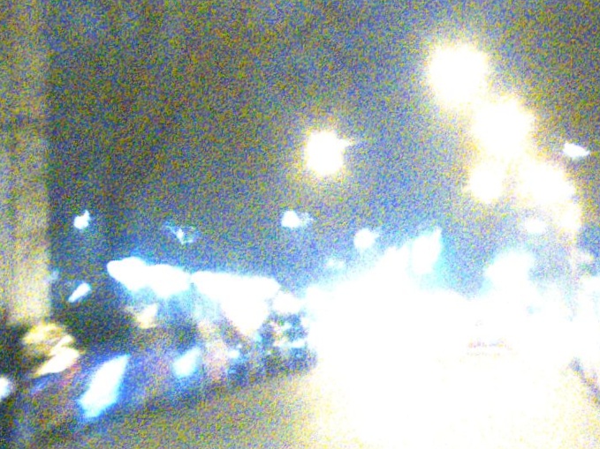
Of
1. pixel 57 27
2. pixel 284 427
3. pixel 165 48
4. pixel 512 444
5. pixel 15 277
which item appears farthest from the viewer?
pixel 15 277

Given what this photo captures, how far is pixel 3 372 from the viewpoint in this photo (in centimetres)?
1661

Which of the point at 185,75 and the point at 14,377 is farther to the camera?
the point at 185,75

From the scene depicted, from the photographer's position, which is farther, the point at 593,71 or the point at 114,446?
the point at 593,71

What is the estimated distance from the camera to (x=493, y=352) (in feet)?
165

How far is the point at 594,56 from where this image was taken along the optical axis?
66603mm

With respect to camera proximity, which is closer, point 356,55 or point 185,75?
point 356,55

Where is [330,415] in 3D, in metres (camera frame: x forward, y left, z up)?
(20.51, -0.43, -2.61)

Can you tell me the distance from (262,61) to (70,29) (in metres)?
11.8

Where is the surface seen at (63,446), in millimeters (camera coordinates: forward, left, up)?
(17197, 2730, -2489)

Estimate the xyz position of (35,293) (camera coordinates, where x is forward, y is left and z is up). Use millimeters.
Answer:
(68548, 12023, -3063)

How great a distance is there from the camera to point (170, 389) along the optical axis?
2341 centimetres

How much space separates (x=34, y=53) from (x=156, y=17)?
10.2 metres

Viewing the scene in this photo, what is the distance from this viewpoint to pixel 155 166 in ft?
141

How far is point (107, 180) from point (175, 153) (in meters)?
3.79

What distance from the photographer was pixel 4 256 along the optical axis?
57.8 m

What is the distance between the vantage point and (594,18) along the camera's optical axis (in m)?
65.4

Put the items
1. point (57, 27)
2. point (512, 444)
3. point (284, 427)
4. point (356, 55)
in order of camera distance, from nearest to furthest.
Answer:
point (512, 444) < point (284, 427) < point (57, 27) < point (356, 55)

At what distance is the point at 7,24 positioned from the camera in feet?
88.9

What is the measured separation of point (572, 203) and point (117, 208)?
45.3ft

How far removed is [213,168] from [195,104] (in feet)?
7.91

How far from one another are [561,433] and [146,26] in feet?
76.7

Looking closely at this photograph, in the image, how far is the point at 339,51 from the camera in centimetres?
3837
